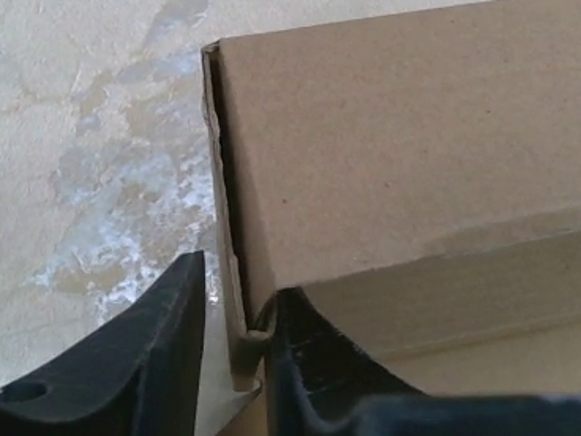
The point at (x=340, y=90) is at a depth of 9.7 centimetres.
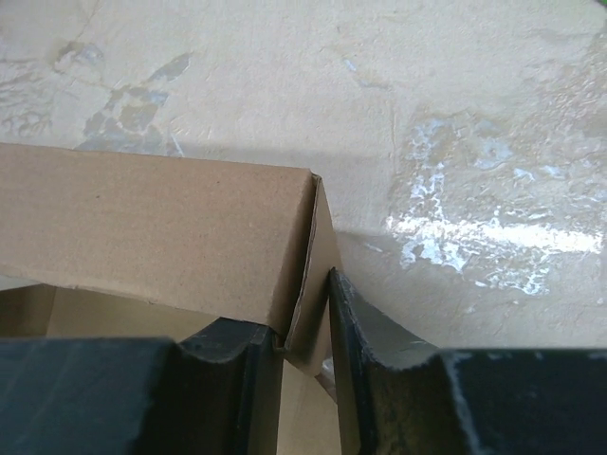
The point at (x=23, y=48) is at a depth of 28.6 centimetres.
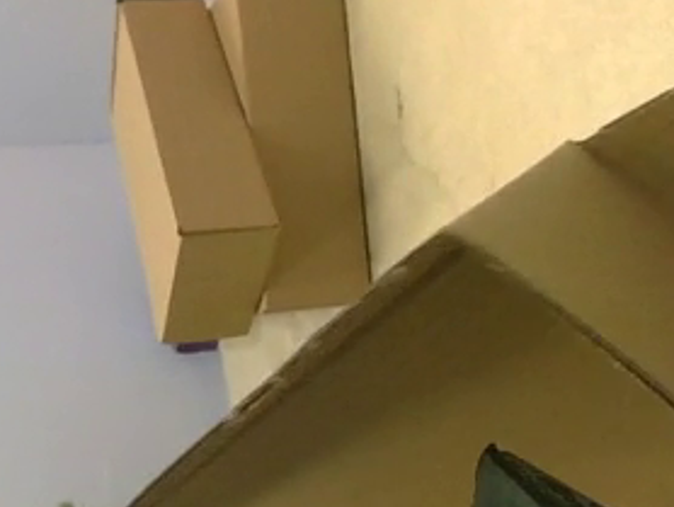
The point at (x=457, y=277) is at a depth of 14.7 centimetres.
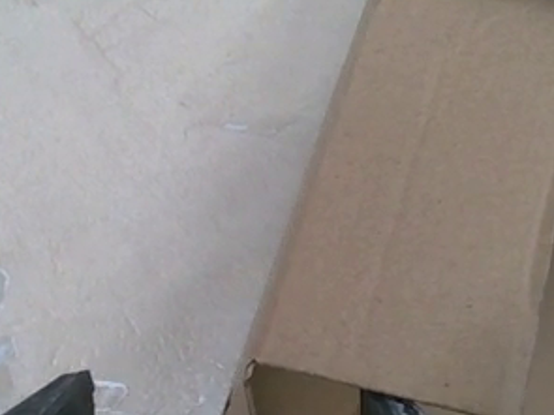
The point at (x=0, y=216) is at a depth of 27.4 centimetres.
